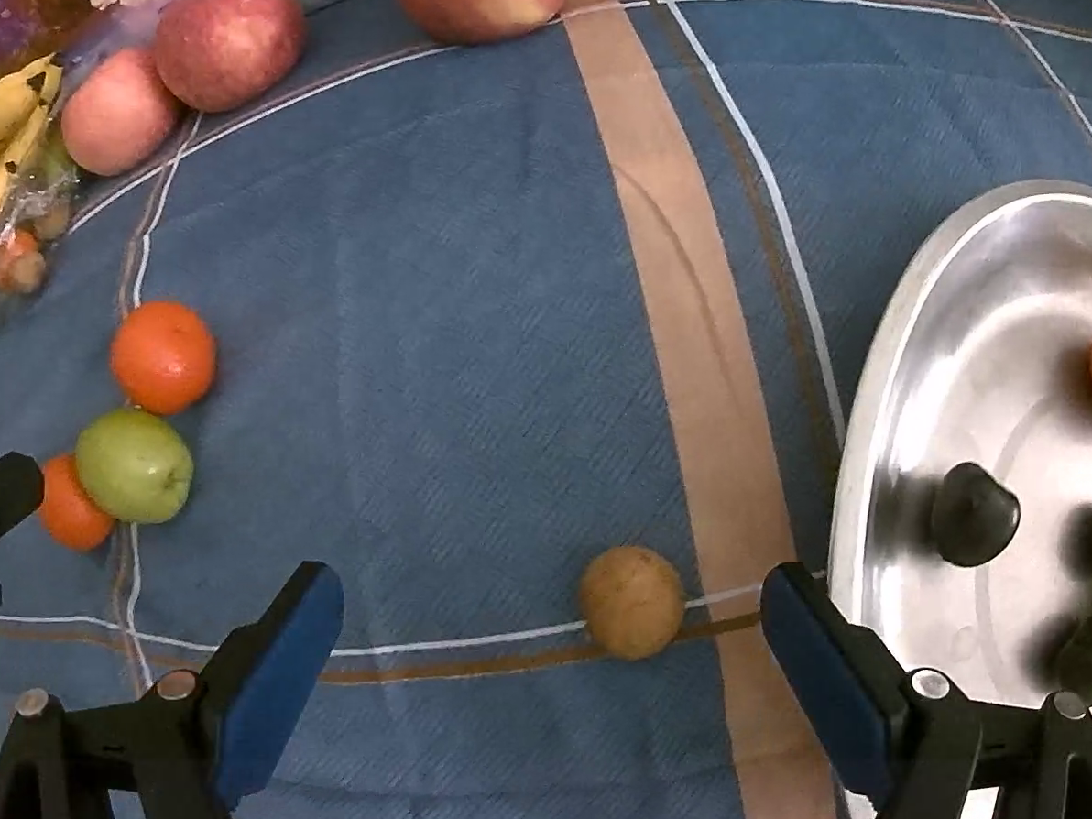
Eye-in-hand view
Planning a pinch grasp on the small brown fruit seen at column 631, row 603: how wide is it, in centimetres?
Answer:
Looks like 2.3 centimetres.
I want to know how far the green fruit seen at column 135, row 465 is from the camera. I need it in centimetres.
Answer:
That's 14.1 centimetres.
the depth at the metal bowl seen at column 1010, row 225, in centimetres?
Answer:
Roughly 11.4 centimetres.
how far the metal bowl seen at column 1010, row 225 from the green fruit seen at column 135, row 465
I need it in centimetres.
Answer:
Close to 27.1 centimetres.
